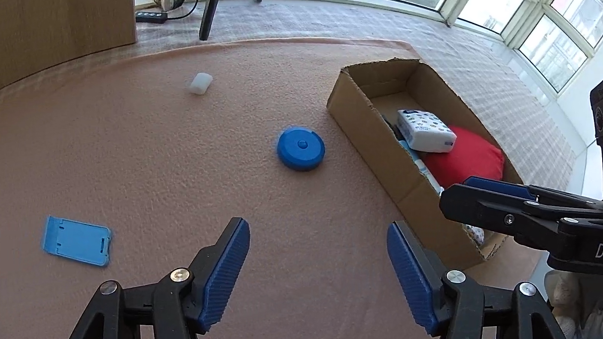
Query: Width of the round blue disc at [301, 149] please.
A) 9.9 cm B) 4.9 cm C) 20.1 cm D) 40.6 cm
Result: B
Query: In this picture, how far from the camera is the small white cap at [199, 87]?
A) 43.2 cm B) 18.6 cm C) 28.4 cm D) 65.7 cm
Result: C
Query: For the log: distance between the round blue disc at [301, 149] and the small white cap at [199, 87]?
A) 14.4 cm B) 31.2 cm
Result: A
